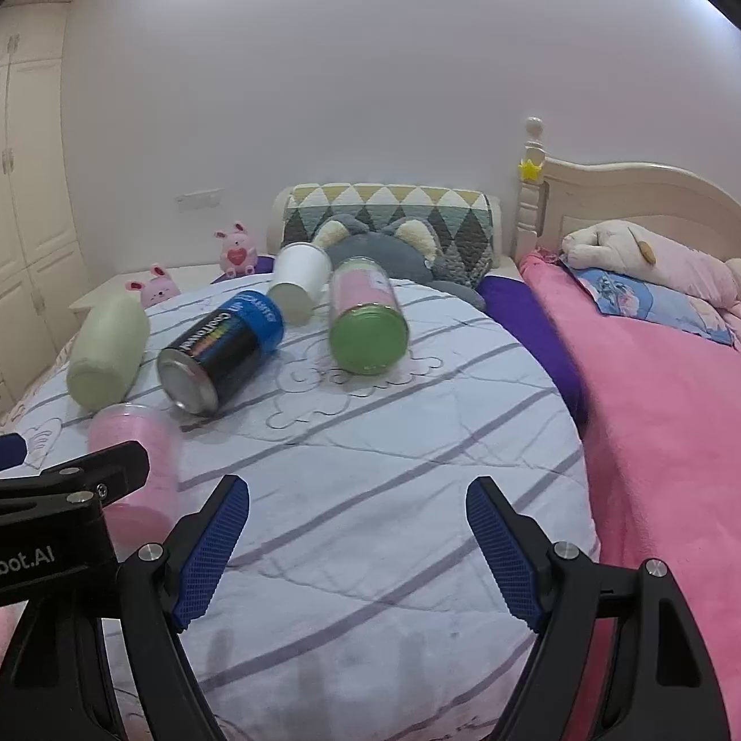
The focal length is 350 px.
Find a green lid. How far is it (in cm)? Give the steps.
Location: (369, 338)
Edges: (329, 339), (407, 339)
Size in the image = 407 - 329 = 78 px
Physical size ≈ 6.2 cm
Depth = focal length · physical size / size in the image = 350 · 6.2 / 78 = 27.8 cm
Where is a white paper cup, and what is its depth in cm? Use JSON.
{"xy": [303, 268], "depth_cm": 36.9}
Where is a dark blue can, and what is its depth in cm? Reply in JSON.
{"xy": [214, 358], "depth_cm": 24.0}
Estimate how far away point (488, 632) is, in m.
0.127
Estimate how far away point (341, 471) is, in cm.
21.3
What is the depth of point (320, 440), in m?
0.236
